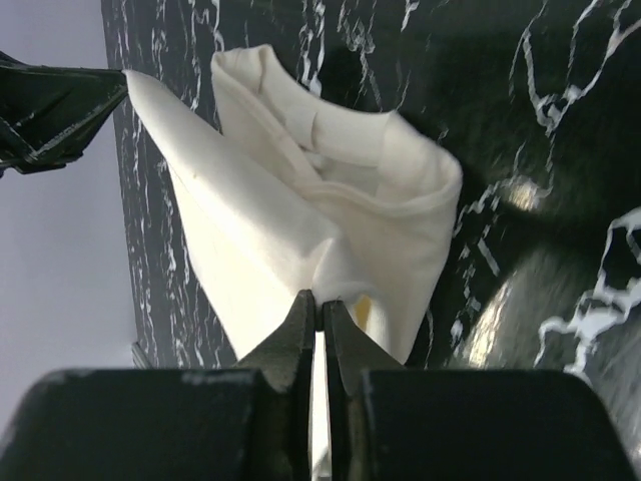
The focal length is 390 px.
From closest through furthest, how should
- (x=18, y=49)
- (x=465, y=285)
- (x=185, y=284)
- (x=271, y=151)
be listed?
(x=465, y=285) < (x=271, y=151) < (x=185, y=284) < (x=18, y=49)

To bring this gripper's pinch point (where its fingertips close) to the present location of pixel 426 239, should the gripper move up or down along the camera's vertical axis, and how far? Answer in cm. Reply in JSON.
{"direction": "up", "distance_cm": 2.2}

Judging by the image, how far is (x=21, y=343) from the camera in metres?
0.73

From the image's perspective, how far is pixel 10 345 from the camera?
718 millimetres

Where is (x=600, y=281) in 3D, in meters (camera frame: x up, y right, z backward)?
(-0.014, 0.107, -0.150)

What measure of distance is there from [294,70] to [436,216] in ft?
0.50

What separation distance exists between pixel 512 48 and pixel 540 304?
108mm

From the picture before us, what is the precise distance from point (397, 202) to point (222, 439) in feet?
0.56

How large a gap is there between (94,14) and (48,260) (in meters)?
0.42

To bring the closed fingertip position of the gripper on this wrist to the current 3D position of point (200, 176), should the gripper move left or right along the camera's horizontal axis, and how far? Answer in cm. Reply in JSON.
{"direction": "left", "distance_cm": 5.9}

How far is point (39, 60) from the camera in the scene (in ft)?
1.93

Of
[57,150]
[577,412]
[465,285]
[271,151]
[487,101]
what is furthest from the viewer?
[57,150]

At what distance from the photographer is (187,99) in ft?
1.33

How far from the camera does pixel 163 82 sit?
1.473 ft

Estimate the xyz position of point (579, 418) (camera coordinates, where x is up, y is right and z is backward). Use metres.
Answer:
(-0.014, 0.021, -0.031)

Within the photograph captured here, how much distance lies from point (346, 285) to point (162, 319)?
1.892 feet

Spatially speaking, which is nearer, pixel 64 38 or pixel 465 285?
pixel 465 285

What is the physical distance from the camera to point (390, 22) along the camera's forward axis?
201mm

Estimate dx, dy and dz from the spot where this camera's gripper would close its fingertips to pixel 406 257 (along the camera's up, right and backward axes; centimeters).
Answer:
(1.3, 4.2, -4.5)

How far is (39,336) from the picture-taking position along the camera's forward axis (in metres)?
0.74

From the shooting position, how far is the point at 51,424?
0.102 feet

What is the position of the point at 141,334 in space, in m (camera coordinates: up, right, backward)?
(-0.179, -0.367, -0.782)

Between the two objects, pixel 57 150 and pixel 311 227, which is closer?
pixel 311 227

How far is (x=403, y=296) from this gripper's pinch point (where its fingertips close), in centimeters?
6.6

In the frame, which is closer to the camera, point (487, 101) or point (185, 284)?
point (487, 101)

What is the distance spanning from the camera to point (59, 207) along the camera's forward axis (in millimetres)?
677

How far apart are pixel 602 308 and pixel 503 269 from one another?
4.1 centimetres
